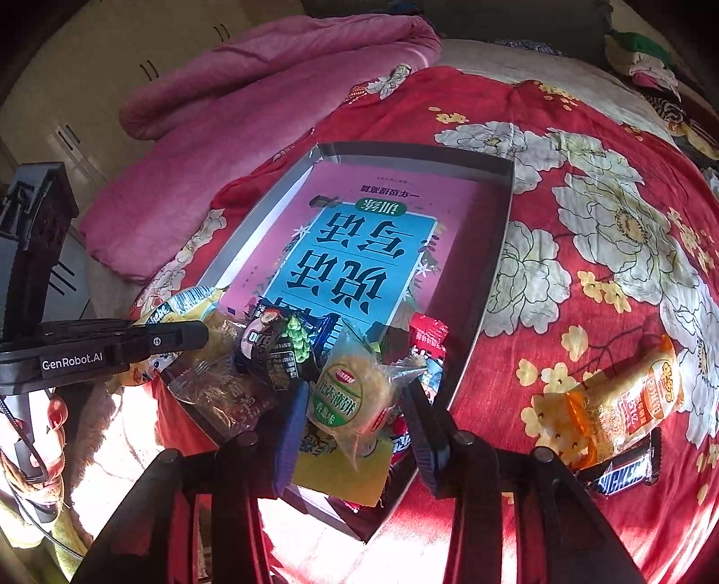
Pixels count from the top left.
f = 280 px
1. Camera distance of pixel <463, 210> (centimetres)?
It's about 21.0 cm away.
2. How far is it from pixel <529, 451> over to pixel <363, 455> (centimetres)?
About 9.7 cm apart.
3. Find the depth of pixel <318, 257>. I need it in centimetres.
About 22.9 cm from the camera.
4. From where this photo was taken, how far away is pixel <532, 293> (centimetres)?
Looks like 16.2 cm.
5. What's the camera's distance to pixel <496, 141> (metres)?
Maybe 0.249 m.
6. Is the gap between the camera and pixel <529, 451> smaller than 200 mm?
yep
